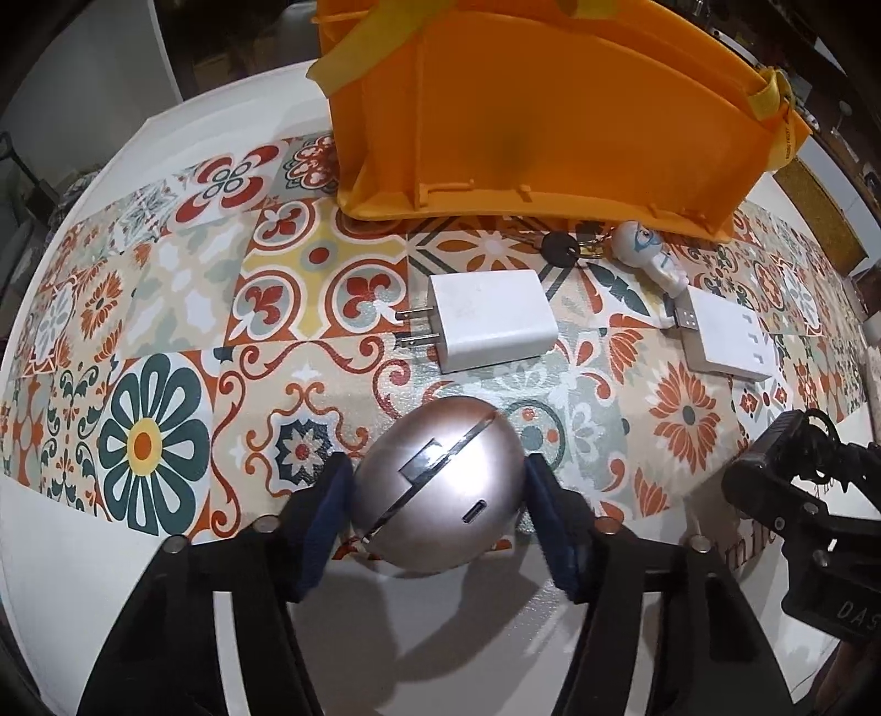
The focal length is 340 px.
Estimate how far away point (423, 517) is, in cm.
9.4
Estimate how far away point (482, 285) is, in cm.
13.1
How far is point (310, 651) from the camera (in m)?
0.095
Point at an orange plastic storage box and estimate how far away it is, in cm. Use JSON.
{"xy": [610, 110], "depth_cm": 10.6}
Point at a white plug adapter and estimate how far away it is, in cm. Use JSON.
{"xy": [484, 316], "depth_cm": 12.5}
